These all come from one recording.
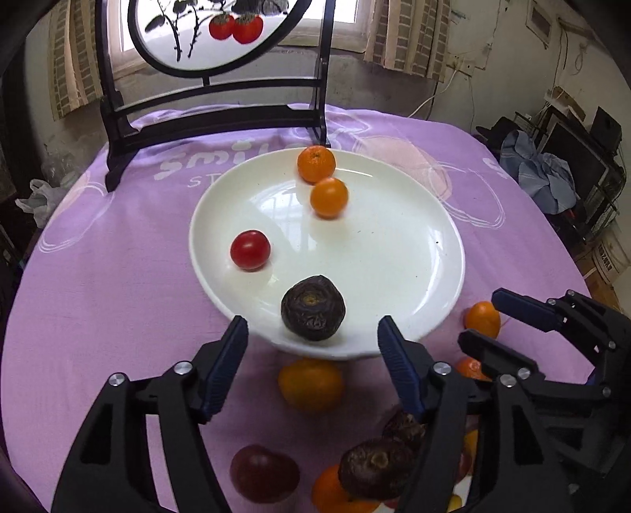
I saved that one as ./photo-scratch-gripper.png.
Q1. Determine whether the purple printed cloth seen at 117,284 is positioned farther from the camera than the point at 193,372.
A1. yes

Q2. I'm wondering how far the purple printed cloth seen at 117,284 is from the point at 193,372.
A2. around 18.2cm

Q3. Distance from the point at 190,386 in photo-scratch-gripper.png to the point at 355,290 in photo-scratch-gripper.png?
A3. around 15.4cm

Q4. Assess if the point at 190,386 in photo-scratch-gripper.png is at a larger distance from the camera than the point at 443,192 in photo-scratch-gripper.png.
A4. no

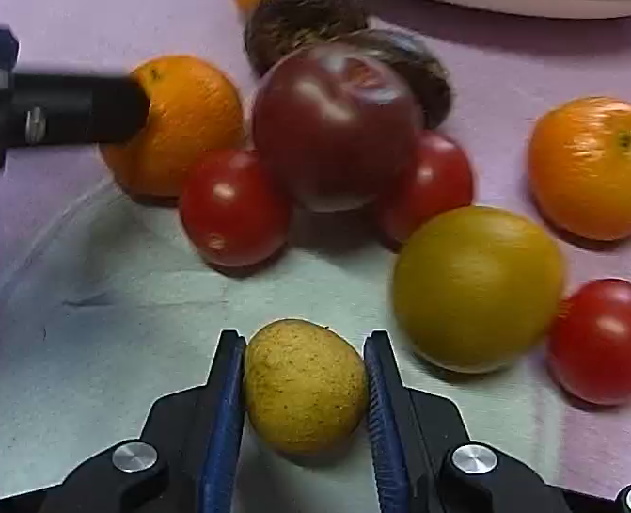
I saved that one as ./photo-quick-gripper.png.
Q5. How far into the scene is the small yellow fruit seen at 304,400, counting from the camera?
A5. around 11.0cm

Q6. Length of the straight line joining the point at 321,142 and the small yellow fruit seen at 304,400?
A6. around 5.3cm

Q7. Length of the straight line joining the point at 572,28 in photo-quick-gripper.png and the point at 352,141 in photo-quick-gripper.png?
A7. around 15.2cm

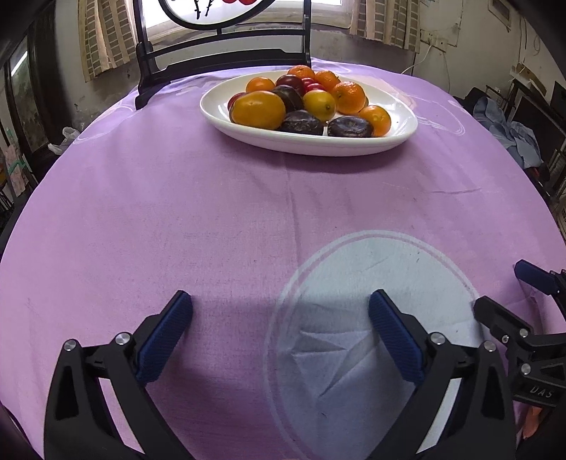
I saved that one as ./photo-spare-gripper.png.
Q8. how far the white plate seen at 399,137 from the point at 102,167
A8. around 31.5cm

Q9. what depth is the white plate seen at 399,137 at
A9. around 14.7cm

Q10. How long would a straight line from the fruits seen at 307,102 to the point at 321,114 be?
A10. around 1.8cm

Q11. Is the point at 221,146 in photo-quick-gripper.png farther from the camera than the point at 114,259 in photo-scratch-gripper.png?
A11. no

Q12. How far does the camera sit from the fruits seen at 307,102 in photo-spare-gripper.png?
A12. around 19.1cm

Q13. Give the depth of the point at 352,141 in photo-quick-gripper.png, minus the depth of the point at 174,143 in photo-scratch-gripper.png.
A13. -21.1cm

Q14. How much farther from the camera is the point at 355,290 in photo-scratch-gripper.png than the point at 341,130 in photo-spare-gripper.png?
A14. 3.3cm

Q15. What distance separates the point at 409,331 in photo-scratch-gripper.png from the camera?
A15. around 15.5cm

